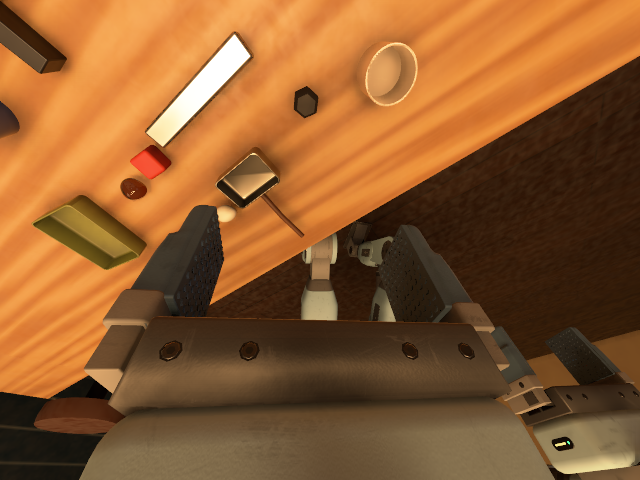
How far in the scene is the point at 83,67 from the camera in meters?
0.28

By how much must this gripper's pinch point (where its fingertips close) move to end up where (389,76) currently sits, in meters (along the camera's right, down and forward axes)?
(0.098, -0.218, 0.176)

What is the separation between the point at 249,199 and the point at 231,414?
1.256ft

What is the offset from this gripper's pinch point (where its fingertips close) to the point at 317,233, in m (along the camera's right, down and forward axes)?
(0.001, -0.015, 0.350)

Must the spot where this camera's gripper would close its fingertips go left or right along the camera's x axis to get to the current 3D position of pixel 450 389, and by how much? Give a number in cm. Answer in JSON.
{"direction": "right", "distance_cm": 3.9}

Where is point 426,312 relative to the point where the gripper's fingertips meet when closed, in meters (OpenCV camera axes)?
(0.051, 0.030, -0.032)

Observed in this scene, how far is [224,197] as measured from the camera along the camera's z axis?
0.41 metres

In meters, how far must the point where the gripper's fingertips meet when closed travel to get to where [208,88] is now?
0.28

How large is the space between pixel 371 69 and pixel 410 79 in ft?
0.18

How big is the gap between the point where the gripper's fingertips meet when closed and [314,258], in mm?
751

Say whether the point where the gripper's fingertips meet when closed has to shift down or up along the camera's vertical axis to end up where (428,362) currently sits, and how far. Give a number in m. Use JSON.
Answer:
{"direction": "down", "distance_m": 0.032}

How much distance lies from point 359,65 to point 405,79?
6.0cm

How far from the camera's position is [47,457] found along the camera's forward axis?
5.330 ft

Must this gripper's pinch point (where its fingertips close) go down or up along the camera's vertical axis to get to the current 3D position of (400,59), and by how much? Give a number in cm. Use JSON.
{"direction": "up", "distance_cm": 23.2}

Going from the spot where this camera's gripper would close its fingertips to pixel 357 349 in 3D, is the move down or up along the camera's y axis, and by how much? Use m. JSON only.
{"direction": "down", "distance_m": 0.028}

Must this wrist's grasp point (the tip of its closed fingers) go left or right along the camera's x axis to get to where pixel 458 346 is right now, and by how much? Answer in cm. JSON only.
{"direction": "right", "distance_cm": 4.6}

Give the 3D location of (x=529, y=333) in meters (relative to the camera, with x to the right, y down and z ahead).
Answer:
(2.450, 1.093, 2.715)

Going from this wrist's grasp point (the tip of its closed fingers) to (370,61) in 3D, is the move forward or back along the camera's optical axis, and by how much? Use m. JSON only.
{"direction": "forward", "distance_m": 0.125}

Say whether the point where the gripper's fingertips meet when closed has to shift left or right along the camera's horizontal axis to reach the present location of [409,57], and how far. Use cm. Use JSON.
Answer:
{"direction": "right", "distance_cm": 10.9}

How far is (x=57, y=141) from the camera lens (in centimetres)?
33.1
